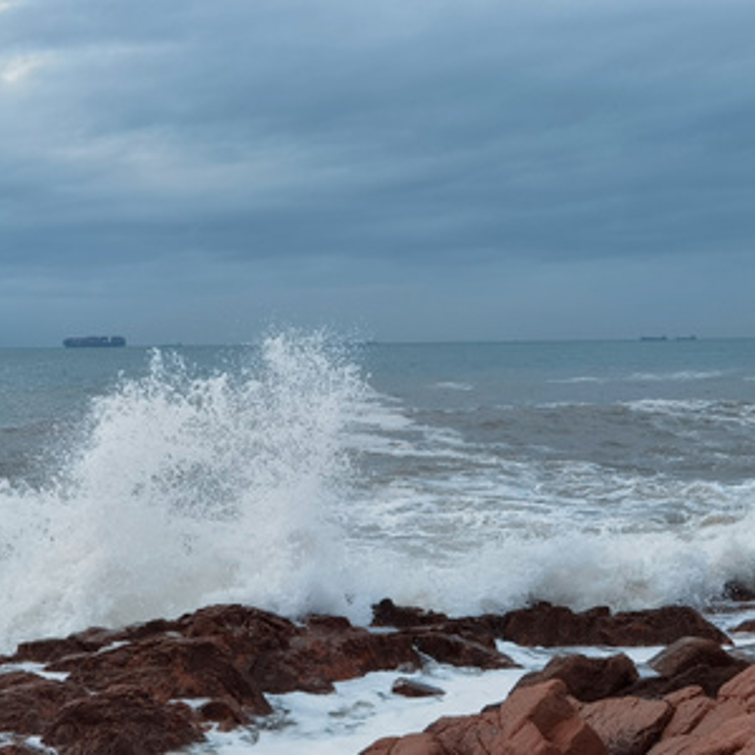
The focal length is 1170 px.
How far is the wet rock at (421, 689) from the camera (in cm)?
761.7
